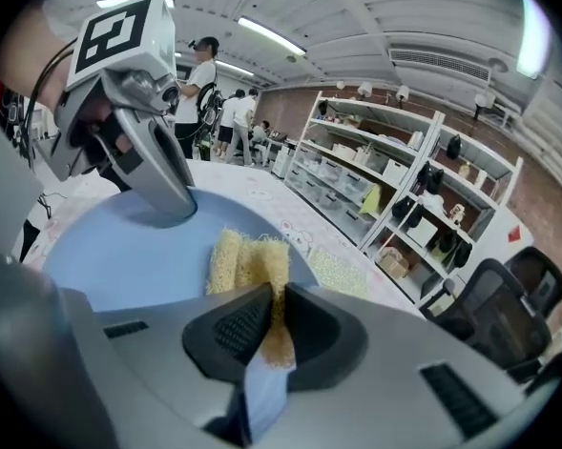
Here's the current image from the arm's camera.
viewer distance to the yellow sponge at pixel (249, 258) (meters): 0.1
distance camera to the point at (396, 172) (meters): 1.3
the point at (257, 210) z-depth (meters): 0.3
